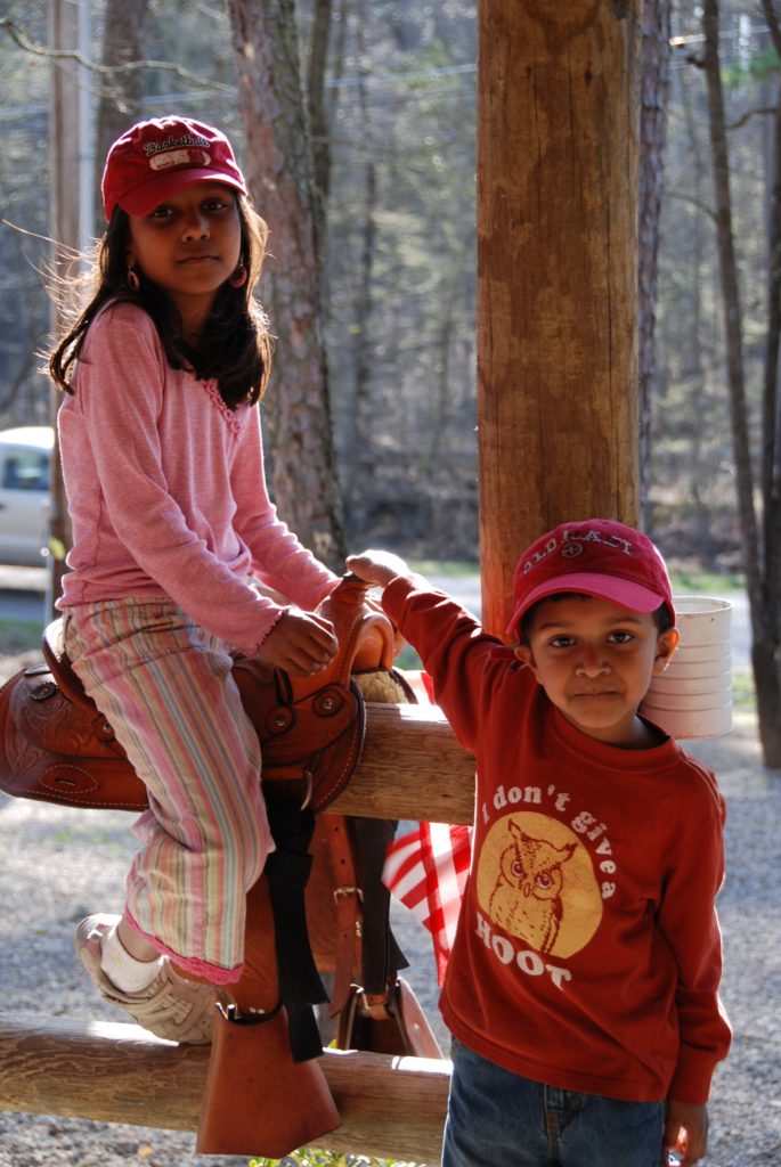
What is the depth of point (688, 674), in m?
2.271
